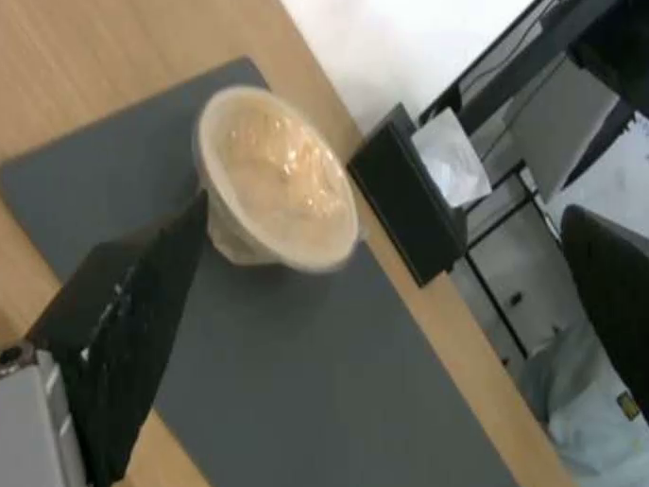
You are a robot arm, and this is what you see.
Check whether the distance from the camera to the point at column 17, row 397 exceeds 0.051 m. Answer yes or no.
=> yes
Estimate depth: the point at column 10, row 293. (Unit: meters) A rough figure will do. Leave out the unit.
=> 0.27
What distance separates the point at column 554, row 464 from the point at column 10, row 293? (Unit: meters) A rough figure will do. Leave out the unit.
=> 0.95
